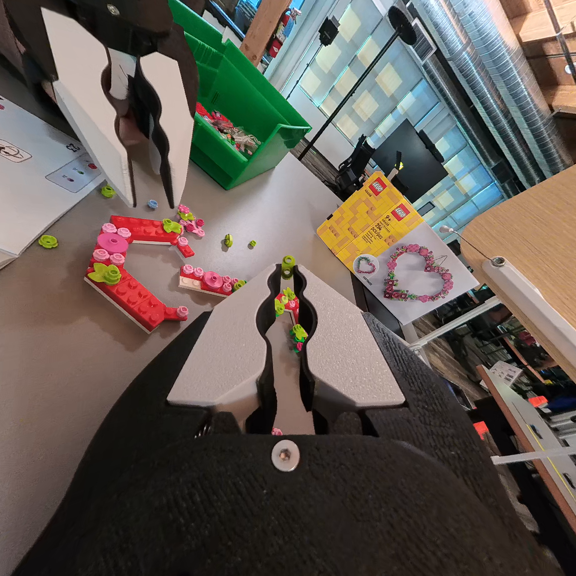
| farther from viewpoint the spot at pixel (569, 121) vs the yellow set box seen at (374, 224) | the spot at pixel (569, 121) |
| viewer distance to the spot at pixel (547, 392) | 4.09 metres |
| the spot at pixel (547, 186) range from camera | 0.28 metres |
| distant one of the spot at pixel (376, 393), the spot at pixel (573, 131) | the spot at pixel (573, 131) |
